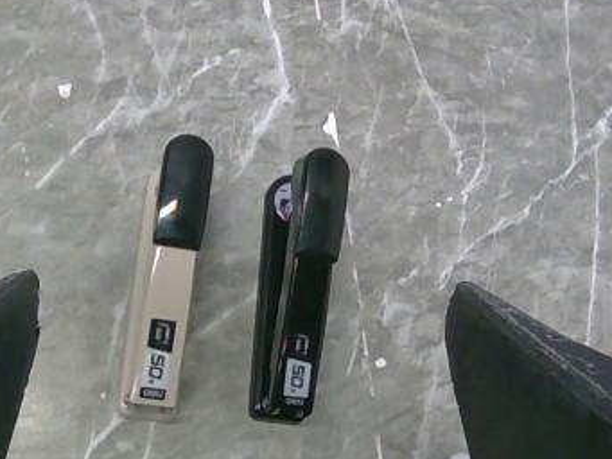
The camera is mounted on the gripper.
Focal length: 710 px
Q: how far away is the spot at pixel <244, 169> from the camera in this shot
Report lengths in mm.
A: 450 millimetres.
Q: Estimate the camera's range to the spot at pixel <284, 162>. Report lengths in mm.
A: 462 millimetres.
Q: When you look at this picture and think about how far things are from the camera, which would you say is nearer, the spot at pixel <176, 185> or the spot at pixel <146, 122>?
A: The spot at pixel <176, 185>.
